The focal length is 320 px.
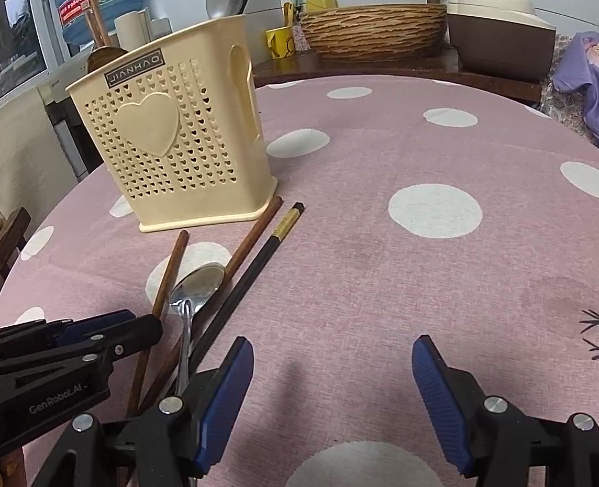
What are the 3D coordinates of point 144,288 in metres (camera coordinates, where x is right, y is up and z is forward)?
(-0.118, -0.032, 0.222)

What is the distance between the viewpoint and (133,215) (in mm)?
314

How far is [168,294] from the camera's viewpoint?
21.0cm

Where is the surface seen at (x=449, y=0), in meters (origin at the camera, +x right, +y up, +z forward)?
(0.278, 0.491, 0.450)

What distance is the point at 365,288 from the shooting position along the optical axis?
183mm

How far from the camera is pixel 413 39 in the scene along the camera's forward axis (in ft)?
1.914

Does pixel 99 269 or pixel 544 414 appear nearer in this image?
pixel 544 414

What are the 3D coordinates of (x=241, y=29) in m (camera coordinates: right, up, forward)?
(-0.045, 0.152, 0.191)

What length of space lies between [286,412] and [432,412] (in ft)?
0.250

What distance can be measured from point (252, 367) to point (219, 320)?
7.0 centimetres

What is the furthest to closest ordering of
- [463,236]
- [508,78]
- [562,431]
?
[508,78] > [463,236] > [562,431]

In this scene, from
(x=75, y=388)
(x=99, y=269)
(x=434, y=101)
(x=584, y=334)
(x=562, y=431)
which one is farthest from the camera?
(x=434, y=101)

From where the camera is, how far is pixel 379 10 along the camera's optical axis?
534 millimetres

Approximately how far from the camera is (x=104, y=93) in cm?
18.7

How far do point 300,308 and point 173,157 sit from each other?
14.8 centimetres

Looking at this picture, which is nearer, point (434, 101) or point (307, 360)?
point (307, 360)

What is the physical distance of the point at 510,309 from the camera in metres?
0.147

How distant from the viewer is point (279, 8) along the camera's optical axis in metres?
0.942

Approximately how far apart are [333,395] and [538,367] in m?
0.104

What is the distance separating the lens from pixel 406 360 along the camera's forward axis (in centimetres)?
14.3

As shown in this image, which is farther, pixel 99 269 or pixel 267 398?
pixel 99 269

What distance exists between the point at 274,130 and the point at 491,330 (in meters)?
0.350

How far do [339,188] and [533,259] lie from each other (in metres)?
0.163
